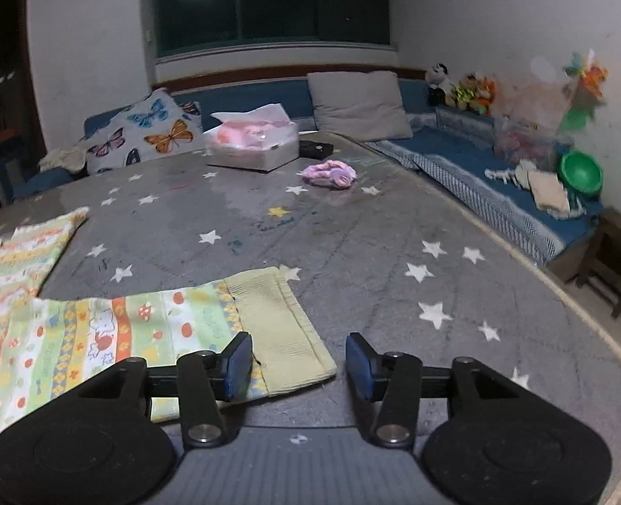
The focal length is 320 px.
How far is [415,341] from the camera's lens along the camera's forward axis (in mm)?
187

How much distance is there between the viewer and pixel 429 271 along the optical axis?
0.245m

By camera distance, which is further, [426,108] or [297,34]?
[297,34]

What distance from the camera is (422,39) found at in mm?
2104

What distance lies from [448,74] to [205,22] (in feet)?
6.317

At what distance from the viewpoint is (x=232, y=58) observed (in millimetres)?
2086

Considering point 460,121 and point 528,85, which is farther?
point 460,121

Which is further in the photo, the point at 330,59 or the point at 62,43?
the point at 330,59

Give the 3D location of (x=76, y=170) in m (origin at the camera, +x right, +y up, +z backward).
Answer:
(-1.151, 0.416, -1.248)

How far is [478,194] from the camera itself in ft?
3.789

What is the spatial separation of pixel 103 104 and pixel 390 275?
2.091 meters

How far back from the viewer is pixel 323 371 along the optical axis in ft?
0.527

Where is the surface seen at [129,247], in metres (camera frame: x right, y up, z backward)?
(-0.180, 0.006, -0.286)

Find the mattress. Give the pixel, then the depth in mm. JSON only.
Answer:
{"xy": [342, 239], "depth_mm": 286}

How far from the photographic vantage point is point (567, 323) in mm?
186

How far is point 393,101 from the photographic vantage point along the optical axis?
182.3 centimetres

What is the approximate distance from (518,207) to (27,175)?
14.167ft

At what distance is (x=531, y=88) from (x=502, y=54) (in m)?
0.309
